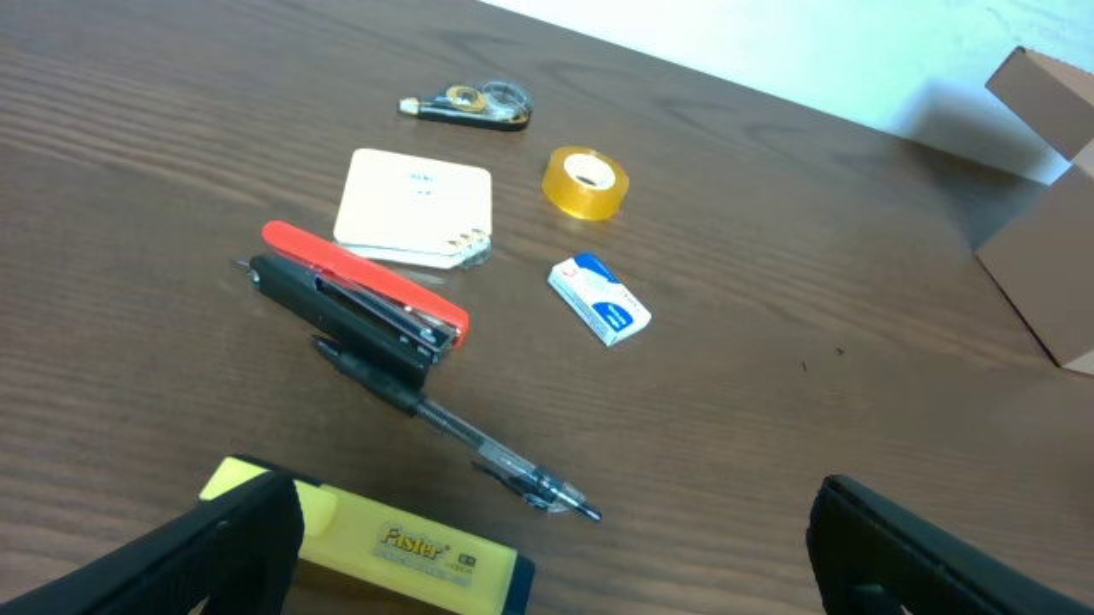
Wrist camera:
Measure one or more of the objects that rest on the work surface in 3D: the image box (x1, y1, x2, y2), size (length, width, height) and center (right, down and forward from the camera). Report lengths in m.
1. red and black stapler: [241, 220, 470, 388], [0.101, 0.040, 0.021], [-0.089, 0.000, 0.252] m
2. white eraser: [549, 253, 651, 347], [0.055, 0.029, 0.016], [0.027, -0.002, 0.304] m

